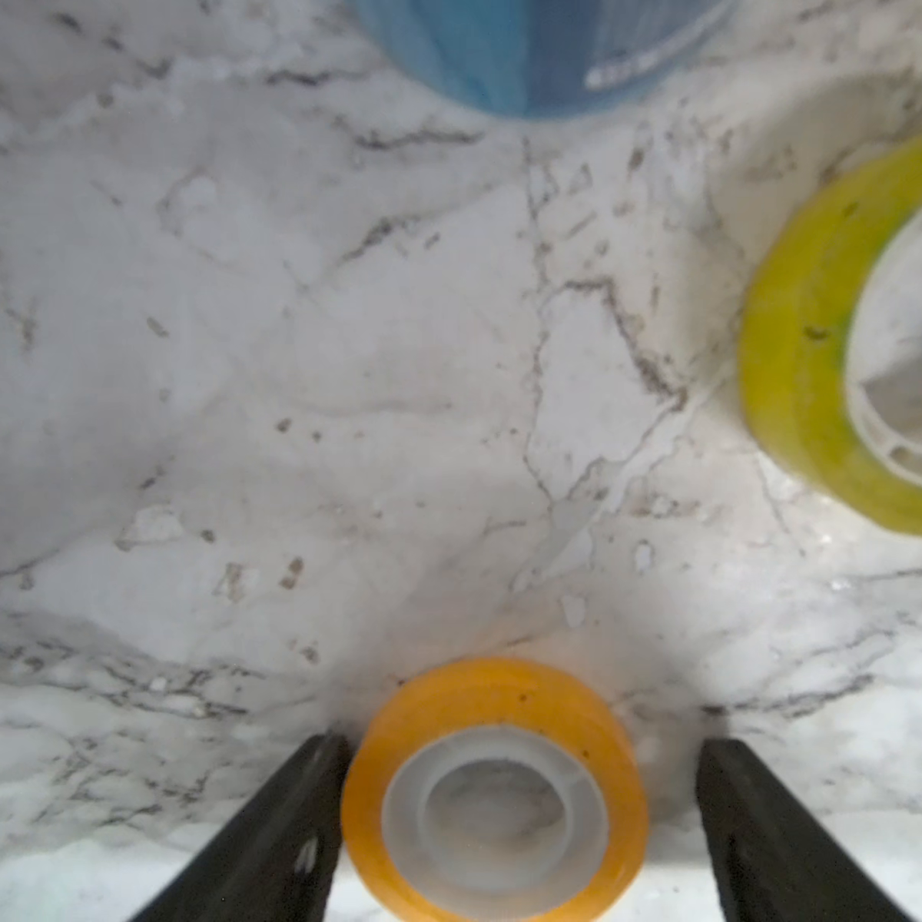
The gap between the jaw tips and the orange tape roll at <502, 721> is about 2.0 centimetres.
